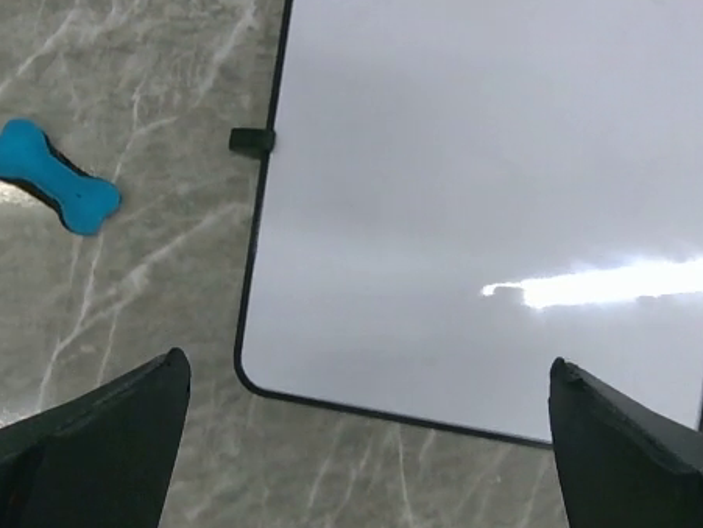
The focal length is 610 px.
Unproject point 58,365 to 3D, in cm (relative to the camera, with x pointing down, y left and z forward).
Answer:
(6.5, 18.6, 39.7)

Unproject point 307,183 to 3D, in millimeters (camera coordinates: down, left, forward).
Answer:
(-53, 28, 406)

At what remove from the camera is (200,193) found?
16.79 inches

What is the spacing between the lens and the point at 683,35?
35.5 centimetres

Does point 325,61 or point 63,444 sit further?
point 325,61

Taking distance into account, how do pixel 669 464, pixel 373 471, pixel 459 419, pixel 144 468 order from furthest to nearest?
pixel 373 471
pixel 459 419
pixel 144 468
pixel 669 464

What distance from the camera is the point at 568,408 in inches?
5.05

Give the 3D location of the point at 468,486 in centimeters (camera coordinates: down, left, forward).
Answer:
(19.4, -10.2, 51.4)

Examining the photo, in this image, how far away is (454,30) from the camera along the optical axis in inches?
15.51

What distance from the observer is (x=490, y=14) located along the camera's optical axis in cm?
38.9

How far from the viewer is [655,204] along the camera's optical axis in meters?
0.35

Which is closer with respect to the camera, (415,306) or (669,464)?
(669,464)

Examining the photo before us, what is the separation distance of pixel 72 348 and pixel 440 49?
304mm

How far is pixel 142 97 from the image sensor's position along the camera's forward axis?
0.41m

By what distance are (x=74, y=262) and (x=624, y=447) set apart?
375 mm

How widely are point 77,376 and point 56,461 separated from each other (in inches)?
13.38

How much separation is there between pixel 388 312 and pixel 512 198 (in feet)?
0.34

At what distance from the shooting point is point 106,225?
1.331 feet

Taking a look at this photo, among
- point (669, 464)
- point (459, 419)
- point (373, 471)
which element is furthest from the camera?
point (373, 471)

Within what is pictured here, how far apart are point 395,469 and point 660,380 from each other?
0.23 metres

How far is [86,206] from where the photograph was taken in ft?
1.26

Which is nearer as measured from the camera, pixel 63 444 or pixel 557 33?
pixel 63 444

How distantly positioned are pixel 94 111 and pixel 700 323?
395mm
